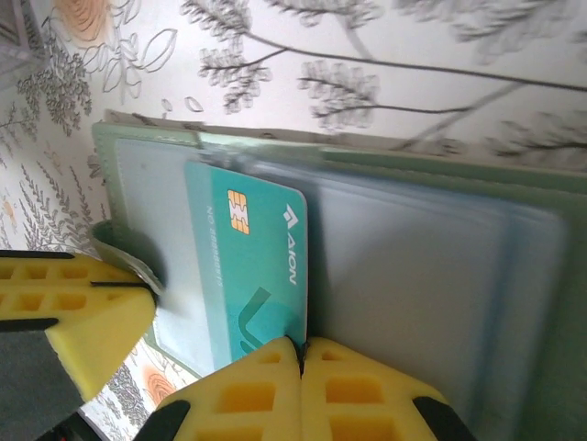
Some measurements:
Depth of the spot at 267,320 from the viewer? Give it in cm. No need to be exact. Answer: 10
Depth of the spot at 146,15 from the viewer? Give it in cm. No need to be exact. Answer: 11
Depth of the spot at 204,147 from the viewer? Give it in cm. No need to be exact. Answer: 10
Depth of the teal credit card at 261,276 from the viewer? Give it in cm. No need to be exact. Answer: 10
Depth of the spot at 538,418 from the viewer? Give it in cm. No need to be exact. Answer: 6
